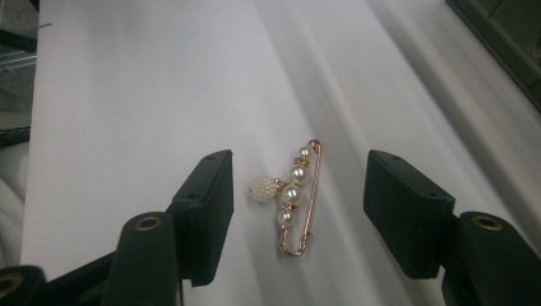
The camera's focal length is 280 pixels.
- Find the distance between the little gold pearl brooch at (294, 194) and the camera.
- The little gold pearl brooch at (294, 194) sits 0.128 metres from the camera.
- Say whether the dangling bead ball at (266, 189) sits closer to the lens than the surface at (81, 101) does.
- Yes
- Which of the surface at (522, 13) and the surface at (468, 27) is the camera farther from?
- Ranking the surface at (522, 13) and the surface at (468, 27) by depth, the farther comes out as the surface at (468, 27).
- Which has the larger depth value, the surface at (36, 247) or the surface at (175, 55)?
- Between the surface at (36, 247) and the surface at (175, 55), the more distant from the lens is the surface at (175, 55).
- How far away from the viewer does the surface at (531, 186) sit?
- The camera is separated from the surface at (531, 186) by 0.133 metres.
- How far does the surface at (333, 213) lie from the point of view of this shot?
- The surface at (333, 213) lies at roughly 0.128 metres from the camera.
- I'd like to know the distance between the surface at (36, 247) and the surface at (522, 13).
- The distance separating the surface at (36, 247) and the surface at (522, 13) is roughly 0.263 metres.
